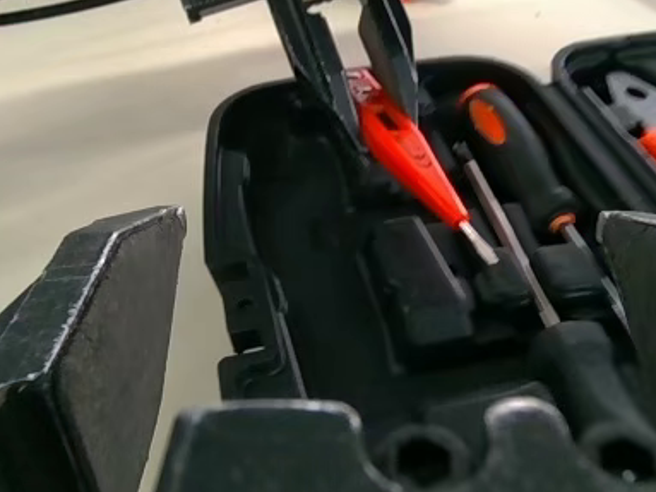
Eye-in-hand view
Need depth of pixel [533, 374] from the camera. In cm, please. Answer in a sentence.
Measured from the camera, pixel [533, 374] is 19.5 centimetres away.
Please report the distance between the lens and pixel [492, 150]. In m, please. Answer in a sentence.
Pixel [492, 150] is at a depth of 0.257 metres.
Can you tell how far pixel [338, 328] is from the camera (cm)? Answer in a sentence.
Measured from the camera, pixel [338, 328] is 21.9 centimetres away.
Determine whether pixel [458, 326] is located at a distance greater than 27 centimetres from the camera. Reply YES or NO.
NO.
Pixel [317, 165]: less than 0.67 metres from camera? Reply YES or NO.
YES.
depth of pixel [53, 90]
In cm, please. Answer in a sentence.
Pixel [53, 90] lies at roughly 33.1 centimetres from the camera.
